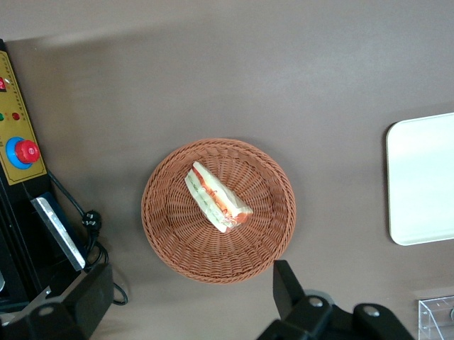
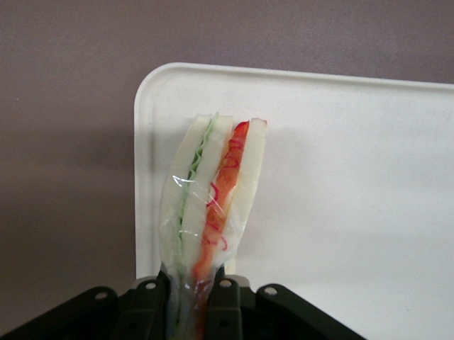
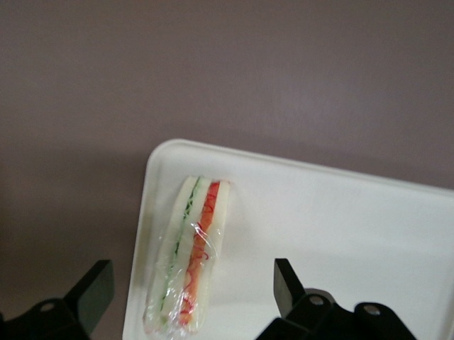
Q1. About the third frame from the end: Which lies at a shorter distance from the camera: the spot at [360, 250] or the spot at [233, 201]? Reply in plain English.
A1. The spot at [233, 201] is closest.

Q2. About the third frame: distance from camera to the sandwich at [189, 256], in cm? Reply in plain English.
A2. Roughly 24.8 cm from the viewpoint.

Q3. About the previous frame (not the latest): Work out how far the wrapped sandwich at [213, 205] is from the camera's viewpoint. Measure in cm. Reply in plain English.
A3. Roughly 13.4 cm from the viewpoint.

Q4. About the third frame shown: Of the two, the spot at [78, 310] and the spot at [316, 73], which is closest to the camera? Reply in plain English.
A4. the spot at [78, 310]

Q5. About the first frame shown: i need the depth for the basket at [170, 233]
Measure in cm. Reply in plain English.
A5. That's 56.5 cm.

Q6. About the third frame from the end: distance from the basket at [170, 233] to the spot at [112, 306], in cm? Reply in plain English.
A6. They're about 24.2 cm apart.

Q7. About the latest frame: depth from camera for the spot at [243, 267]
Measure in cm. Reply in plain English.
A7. About 31.7 cm from the camera.

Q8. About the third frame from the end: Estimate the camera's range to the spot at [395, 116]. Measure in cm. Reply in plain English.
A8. That's 52.9 cm.

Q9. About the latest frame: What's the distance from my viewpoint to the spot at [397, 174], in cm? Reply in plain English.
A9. Looks like 30.7 cm.

